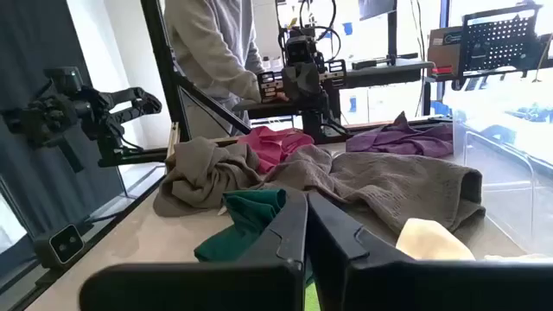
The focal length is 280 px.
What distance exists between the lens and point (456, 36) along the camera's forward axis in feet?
6.61

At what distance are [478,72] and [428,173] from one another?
216.2 centimetres

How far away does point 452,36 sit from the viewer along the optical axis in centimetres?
201.9

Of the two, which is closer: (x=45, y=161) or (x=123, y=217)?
(x=123, y=217)

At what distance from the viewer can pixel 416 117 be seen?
83.6 centimetres

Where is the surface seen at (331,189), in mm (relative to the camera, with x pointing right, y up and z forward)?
(83, -53, 447)

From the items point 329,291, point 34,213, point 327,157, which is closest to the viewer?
point 329,291

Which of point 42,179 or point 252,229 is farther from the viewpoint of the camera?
point 42,179

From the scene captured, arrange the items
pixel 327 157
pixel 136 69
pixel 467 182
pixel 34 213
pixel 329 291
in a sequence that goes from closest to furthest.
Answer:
1. pixel 329 291
2. pixel 467 182
3. pixel 327 157
4. pixel 34 213
5. pixel 136 69

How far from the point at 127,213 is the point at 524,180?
60.5 centimetres

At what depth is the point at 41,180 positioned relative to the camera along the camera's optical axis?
2024 mm

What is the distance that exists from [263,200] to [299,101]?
0.42 m

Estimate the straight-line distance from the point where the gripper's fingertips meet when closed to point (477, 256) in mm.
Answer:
309

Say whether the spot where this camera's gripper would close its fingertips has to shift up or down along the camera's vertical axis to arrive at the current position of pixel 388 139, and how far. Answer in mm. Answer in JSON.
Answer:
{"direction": "up", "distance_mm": 57}

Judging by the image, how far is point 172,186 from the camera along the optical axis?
544mm

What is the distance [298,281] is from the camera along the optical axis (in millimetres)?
37

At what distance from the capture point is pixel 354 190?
17.04 inches

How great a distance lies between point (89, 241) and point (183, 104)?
41.7 centimetres

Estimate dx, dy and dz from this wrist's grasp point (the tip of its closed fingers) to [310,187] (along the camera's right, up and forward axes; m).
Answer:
(0.037, -0.028, 0.317)

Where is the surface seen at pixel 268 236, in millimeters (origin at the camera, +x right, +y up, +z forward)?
(-3, -20, 69)

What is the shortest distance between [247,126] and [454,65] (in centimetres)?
199.4

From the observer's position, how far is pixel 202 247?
341 mm

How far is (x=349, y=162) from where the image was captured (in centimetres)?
54.5

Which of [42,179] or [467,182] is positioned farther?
[42,179]

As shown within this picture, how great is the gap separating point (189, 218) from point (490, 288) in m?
0.49

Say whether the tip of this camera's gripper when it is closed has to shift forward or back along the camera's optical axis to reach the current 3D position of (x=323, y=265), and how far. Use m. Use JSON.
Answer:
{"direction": "back", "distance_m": 0.031}

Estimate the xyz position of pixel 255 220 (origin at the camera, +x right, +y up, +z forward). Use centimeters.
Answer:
(-3.0, -8.0, 35.0)
